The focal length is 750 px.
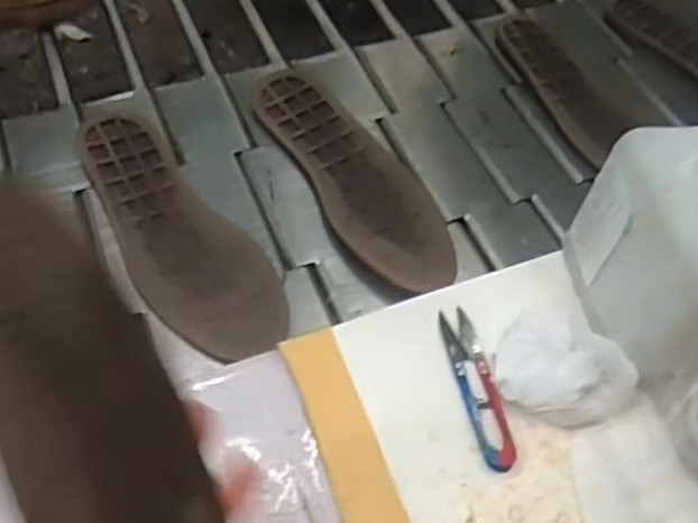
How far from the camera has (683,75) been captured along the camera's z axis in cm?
69.5

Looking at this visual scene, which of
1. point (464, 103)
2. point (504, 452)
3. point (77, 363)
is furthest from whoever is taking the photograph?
point (464, 103)

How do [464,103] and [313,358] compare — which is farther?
[464,103]

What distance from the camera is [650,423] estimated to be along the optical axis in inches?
17.14

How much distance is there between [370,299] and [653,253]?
206 millimetres

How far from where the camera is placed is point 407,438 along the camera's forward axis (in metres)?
0.418

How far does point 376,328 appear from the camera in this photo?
0.460m

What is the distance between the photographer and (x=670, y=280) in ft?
1.272

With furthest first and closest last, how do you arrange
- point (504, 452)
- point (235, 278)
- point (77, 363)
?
point (235, 278) > point (504, 452) > point (77, 363)

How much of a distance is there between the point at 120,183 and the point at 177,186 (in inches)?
1.69

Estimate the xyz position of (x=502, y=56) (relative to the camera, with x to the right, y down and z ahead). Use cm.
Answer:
(14.4, -19.2, 70.1)

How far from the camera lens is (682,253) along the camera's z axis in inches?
14.94

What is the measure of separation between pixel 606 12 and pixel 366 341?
491 millimetres

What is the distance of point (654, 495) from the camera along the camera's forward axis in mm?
410

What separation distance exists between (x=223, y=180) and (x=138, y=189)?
0.216 feet

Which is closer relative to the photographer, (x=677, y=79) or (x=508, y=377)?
(x=508, y=377)

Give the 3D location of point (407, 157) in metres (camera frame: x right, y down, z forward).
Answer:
(0.049, -0.087, 0.625)

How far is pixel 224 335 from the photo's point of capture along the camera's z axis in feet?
1.674

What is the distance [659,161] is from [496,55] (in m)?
0.330

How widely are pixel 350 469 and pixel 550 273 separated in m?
0.196

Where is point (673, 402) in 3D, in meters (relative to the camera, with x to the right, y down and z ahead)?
(0.188, 0.081, 0.432)

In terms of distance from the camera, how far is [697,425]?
40.3cm
